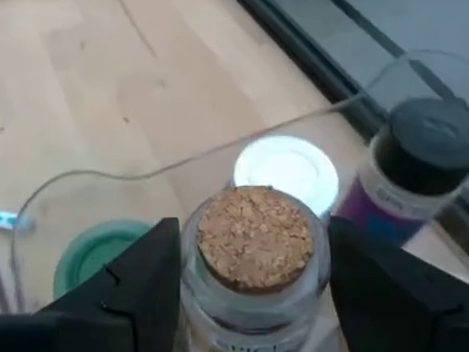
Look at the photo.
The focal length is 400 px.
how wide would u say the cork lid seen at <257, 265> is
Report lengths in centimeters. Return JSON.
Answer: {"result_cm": 2.8}
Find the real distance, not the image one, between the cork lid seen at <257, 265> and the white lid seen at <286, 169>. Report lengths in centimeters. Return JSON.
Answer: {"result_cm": 8.7}
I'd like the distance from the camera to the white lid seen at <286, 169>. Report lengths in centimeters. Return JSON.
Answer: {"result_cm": 17.7}
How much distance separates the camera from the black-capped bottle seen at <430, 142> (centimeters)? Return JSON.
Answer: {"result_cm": 17.9}
